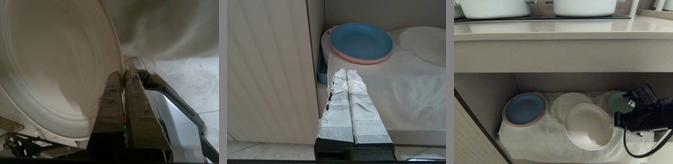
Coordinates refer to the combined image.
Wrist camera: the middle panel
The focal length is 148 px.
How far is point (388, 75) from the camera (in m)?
0.40
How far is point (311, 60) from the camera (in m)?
0.32
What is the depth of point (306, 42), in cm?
29.1
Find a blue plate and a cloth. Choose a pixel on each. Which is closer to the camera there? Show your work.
Blue plate: at (362, 42), depth ≈ 47.5 cm
Cloth: at (404, 95), depth ≈ 42.0 cm
Comparison: 42.0 < 47.5
Answer: cloth
